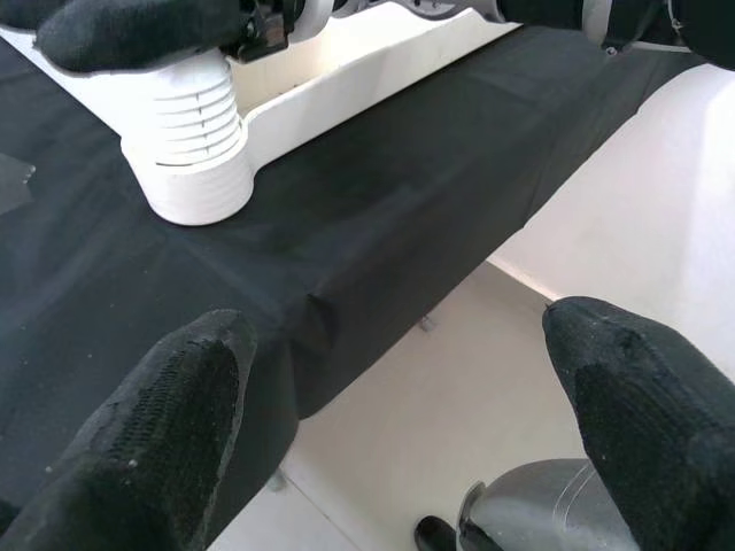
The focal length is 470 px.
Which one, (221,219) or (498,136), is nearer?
(221,219)

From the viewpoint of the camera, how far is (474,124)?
0.36 m

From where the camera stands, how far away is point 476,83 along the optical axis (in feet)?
1.30

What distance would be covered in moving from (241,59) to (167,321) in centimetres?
12.7

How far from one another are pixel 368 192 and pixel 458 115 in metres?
0.12

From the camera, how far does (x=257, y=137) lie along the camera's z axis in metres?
0.27

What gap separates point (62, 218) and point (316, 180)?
0.462 feet

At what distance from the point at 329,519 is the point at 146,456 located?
900 millimetres

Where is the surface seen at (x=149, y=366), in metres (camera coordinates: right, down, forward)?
(-0.034, 0.013, 0.070)

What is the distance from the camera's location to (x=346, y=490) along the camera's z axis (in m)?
0.89

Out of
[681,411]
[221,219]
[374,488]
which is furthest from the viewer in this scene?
[374,488]

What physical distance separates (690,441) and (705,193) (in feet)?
3.24

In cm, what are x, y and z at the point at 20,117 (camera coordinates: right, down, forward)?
(-22.3, -10.3, 29.2)

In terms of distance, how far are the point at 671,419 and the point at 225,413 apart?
0.227 ft

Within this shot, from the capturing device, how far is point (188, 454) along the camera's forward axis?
69mm

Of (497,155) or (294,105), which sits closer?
(294,105)

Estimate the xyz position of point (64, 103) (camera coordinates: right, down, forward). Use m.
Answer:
(-0.207, -0.119, 0.310)

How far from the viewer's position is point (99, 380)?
7.80 inches

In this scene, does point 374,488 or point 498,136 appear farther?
point 374,488

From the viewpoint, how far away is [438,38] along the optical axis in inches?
14.54

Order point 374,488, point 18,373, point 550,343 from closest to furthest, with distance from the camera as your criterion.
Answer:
point 550,343, point 18,373, point 374,488

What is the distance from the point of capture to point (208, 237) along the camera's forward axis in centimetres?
25.1

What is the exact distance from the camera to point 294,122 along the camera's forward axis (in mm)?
291
